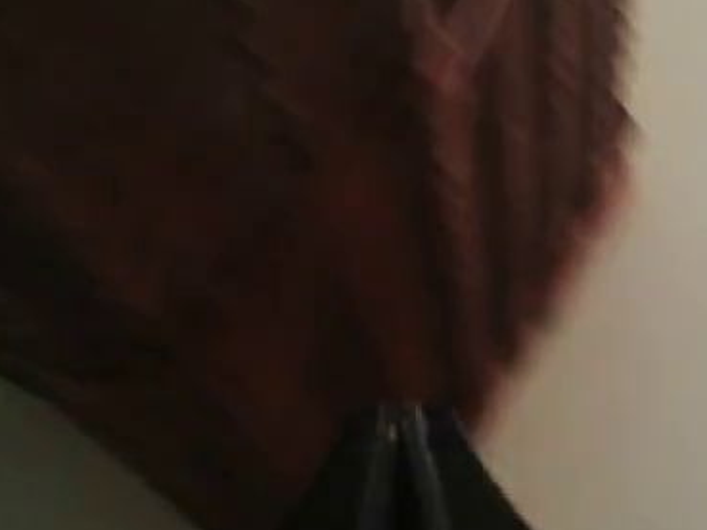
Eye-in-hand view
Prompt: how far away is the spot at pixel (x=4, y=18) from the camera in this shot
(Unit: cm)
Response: Around 15.1 centimetres

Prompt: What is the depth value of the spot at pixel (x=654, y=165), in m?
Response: Around 0.475 metres

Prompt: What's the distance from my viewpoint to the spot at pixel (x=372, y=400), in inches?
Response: Around 12.2 inches

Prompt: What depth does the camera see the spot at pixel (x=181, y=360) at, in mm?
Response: Around 231 millimetres

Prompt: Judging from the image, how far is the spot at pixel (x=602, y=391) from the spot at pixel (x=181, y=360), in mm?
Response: Around 237 millimetres

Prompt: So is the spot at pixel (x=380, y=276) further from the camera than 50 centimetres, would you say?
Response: No

